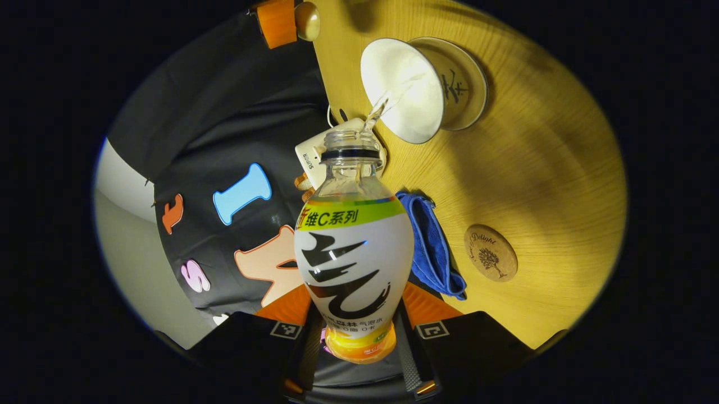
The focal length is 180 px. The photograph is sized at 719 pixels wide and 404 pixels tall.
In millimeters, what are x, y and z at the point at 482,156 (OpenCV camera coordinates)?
(101, -46, 119)

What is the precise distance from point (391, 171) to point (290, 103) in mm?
579

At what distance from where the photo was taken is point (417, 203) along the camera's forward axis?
0.900ft

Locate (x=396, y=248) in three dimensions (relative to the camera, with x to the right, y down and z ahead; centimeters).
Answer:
(1.7, 2.2, 7.9)

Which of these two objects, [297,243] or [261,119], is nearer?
[297,243]

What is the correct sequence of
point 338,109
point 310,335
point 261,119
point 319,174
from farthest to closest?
point 261,119
point 338,109
point 319,174
point 310,335

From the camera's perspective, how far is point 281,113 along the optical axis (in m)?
0.597

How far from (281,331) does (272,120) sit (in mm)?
778

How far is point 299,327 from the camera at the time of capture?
0.068 metres

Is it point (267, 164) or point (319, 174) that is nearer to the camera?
point (319, 174)

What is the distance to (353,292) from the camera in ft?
0.249

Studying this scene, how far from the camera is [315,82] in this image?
22.86 inches

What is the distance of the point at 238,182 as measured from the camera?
62.3cm

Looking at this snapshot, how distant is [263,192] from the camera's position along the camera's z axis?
64.4 centimetres

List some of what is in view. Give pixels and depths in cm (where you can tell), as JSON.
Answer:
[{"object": "bottle", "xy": [354, 258], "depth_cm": 7.3}, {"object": "cup", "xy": [401, 90]}]

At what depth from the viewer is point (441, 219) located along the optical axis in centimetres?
25.6

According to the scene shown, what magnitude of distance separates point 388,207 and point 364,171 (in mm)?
25

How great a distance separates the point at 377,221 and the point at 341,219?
0.051 ft
